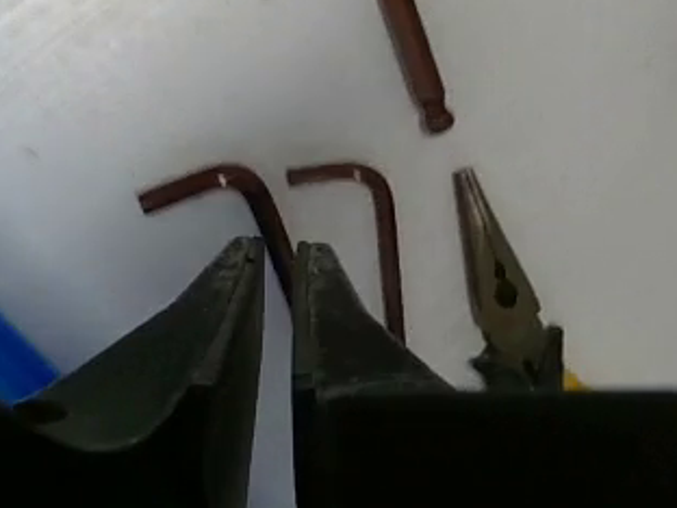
Tell me how far into the scene the spot at pixel (287, 103) sits, measured from the camera. Roughly is fine.
Answer: 28 cm.
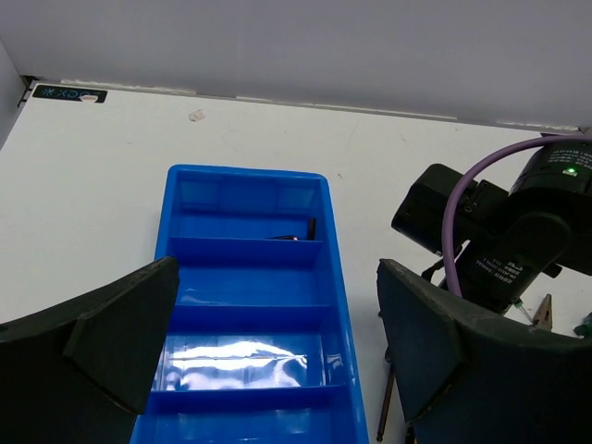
Tell me how far into the scene the spot at pixel (123, 226) sits, measured from the camera. Roughly is fine.
Answer: 48 cm.
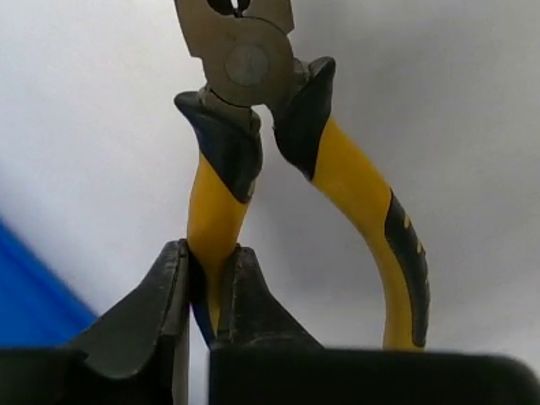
Tell me how far into the scene the spot at pixel (447, 323) sits, measured from the camera. Roughly is fine.
Answer: 23 cm.
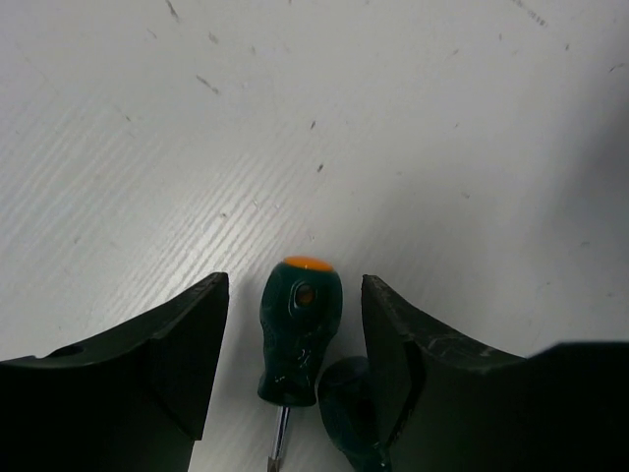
Tell me how far into the scene the spot at pixel (296, 94) sits, measured from the camera. Roughly is fine.
Answer: 19 cm.
